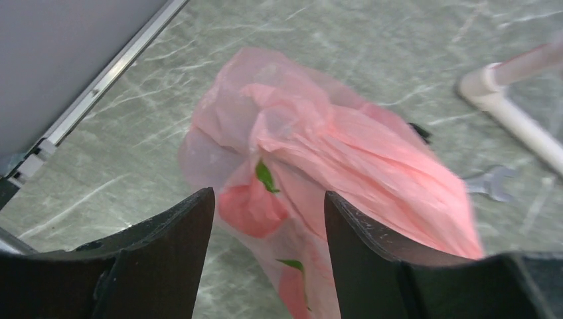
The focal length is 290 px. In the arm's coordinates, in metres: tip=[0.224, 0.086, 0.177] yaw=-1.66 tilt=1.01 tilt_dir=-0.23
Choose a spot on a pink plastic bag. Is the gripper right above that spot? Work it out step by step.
Pink plastic bag: pixel (290, 139)
Where the gripper would land: (260, 194)
Gap right in the picture ≈ 0.012 m
Gap up in the picture ≈ 0.030 m
Picture right, in the arm's axes = (cos(yaw), sin(yaw)) = (cos(-1.66), sin(-1.66)) = (-0.089, -0.996)
Picture up, in the arm's axes = (-sin(yaw), cos(yaw)) = (0.996, -0.089)
Move = gap right × picture right + gap up × picture up = 0.012 × (-0.089, -0.996) + 0.030 × (0.996, -0.089) = (0.029, -0.015) m
New position = tip + move = (0.224, 0.086) + (0.029, -0.015) = (0.253, 0.071) m
Length of the move = √(0.029² + (-0.015)²) = 0.033 m
Lined up (within 0.02 m)? 0.033 ≥ 0.02, so no
